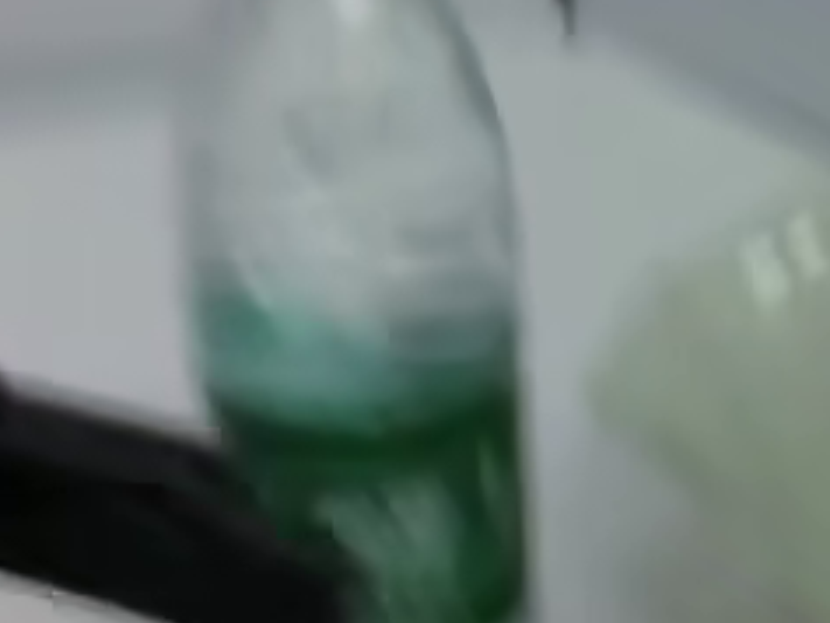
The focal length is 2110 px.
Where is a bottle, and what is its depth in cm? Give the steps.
Pixel: (351, 236)
Edges: (193, 290), (515, 278)
Size in the image = √((515 − 193)² + (290 − 278)²) = 322 px
Real size ≈ 5.5 cm
Depth = focal length × real size / size in the image = 2110 × 5.5 / 322 = 36.0 cm
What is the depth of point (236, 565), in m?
0.292
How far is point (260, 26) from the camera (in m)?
0.349
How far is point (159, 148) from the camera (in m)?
0.719
